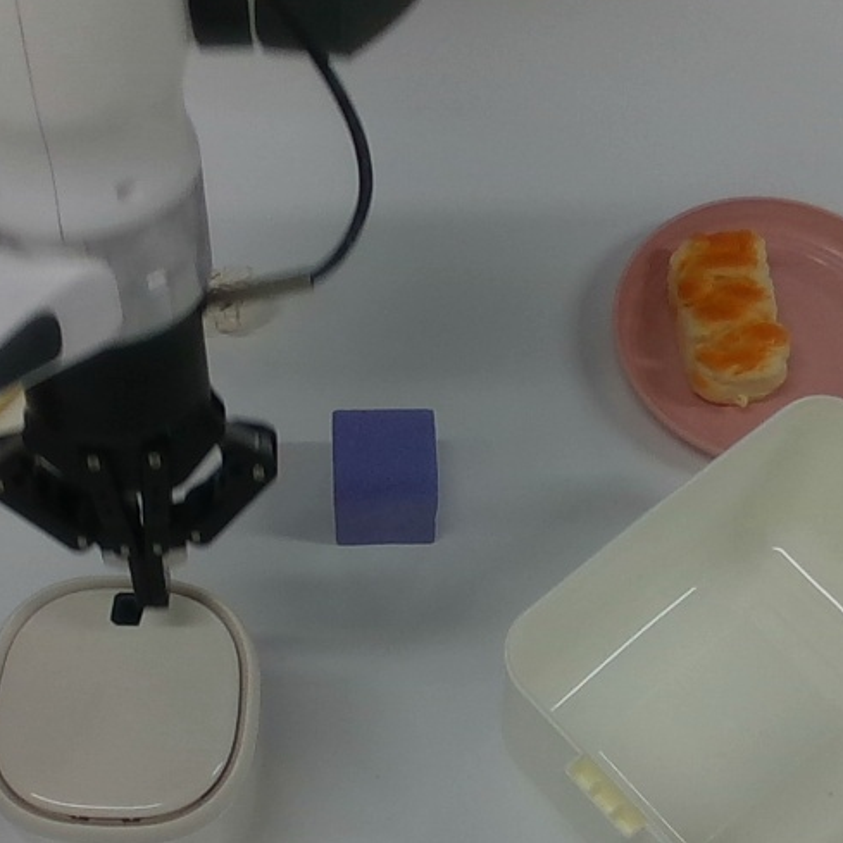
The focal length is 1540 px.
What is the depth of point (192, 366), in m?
0.599
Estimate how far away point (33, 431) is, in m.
0.627
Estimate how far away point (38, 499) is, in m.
0.654
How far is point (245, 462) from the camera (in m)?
0.651
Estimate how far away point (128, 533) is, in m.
0.672
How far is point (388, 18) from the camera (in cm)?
56.7
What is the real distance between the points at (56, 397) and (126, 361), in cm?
3.5
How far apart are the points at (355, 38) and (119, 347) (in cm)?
14.4
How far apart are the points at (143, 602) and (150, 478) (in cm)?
8.9
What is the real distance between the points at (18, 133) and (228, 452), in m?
0.191
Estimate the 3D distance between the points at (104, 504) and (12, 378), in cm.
12.7
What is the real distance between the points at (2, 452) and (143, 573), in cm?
8.9
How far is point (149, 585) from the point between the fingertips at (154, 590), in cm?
1.0
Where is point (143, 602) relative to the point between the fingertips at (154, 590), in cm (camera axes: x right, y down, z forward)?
-0.3, 0.5, -1.1
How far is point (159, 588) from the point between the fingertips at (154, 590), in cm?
1.8
